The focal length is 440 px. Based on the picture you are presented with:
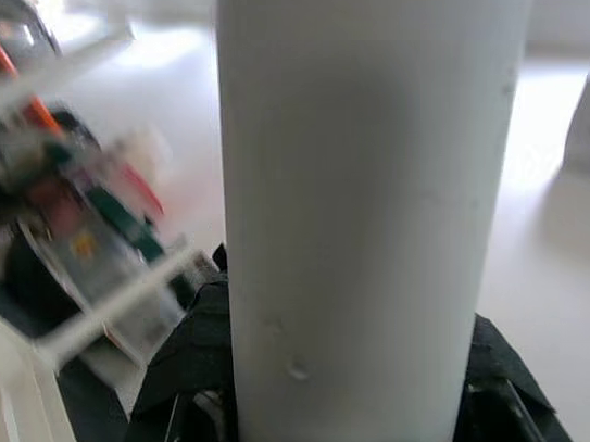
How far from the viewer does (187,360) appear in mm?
62

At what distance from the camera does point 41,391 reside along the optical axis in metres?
0.585

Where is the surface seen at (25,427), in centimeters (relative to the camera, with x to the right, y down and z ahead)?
(-30.6, 23.4, 48.6)

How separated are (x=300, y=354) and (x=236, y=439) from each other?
1.7cm

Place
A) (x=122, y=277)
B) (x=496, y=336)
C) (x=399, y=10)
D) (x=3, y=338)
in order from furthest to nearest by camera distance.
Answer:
(x=122, y=277), (x=3, y=338), (x=496, y=336), (x=399, y=10)

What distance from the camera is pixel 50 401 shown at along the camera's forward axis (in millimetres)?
585

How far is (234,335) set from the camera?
59 mm

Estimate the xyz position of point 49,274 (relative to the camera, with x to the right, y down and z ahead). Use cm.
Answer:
(-49.4, 10.7, 86.9)

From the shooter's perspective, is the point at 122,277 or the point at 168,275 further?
the point at 122,277

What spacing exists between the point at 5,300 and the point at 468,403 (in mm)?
925

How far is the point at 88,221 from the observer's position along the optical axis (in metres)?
1.036

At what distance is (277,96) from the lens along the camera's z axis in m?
0.054

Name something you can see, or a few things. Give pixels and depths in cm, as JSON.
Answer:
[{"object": "leg", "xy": [369, 188], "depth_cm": 5.5}]

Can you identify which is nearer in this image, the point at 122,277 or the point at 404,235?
the point at 404,235

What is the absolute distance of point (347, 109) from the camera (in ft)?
0.172

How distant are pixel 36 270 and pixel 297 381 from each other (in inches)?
38.43

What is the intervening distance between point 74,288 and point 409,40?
97.5 cm

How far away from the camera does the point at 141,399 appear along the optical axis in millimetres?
59
